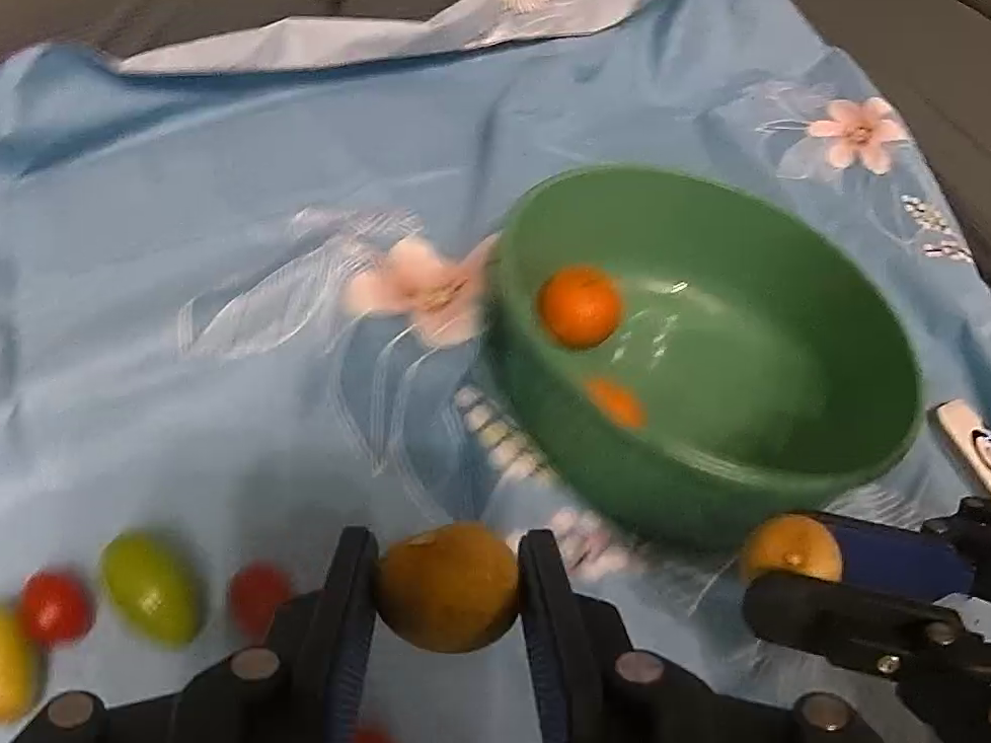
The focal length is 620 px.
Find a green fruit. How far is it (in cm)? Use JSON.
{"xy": [146, 582], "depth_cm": 18.5}
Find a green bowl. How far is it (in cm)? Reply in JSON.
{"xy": [770, 367], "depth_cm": 32.3}
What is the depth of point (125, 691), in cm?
18.2
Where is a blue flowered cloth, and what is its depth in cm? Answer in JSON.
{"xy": [27, 308], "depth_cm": 28.0}
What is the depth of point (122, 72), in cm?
38.3
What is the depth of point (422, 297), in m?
0.307
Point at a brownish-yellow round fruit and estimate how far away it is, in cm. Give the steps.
Location: (450, 587)
Edge pixels: (448, 525), (448, 652)
Size in the image = 652 − 525 = 127 px
Physical size ≈ 2.3 cm
Distance = focal length × physical size ÷ size in the image = 620 × 2.3 ÷ 127 = 11.2 cm
